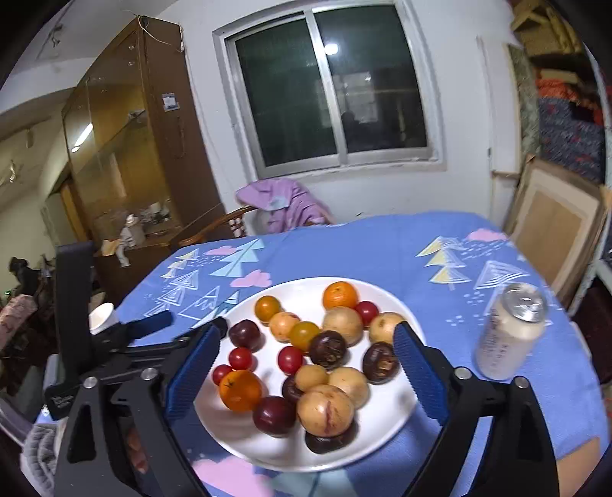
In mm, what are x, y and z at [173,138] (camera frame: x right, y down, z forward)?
(-719, -652, 985)

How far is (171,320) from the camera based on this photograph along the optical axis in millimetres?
229

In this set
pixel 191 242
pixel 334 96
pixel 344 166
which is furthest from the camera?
pixel 344 166

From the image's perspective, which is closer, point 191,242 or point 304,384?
point 304,384

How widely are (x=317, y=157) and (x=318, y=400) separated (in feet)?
4.636

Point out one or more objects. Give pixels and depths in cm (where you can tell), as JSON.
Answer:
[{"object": "white drink can", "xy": [511, 330]}, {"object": "white plate", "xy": [393, 424], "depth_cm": 14.2}, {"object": "paper cup", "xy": [102, 318]}]

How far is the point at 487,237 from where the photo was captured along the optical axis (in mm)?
360

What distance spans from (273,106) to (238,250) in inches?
45.47

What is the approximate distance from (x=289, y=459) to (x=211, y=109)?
5.165 feet

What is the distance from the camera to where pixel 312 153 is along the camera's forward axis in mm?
1350

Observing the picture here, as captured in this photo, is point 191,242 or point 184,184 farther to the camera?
point 184,184

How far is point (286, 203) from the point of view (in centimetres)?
104.6

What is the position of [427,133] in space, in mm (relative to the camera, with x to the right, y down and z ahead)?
(686, -727, 1078)

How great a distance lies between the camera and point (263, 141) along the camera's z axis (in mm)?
1369

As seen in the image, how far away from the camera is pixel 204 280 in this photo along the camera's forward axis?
1.539 ft

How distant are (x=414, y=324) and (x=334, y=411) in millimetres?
131

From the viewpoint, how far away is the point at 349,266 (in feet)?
1.316

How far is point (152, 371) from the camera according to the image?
0.232 ft
